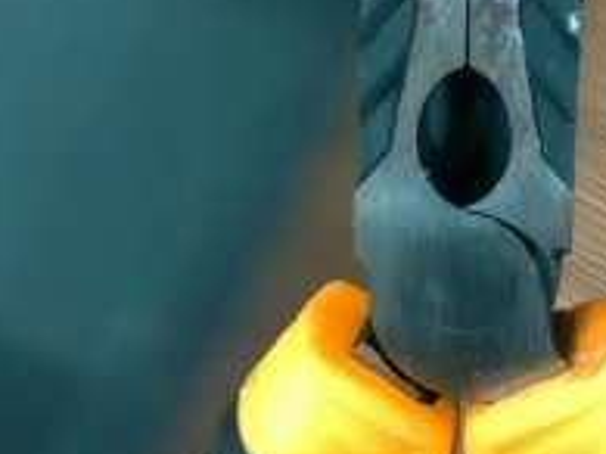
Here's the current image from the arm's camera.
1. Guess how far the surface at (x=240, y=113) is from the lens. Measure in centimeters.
27.5 centimeters.
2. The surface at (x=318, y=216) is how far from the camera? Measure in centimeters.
27.4 centimeters.
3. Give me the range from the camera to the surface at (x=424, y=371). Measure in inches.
3.2 inches.
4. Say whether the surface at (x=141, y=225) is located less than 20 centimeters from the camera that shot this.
Nope.
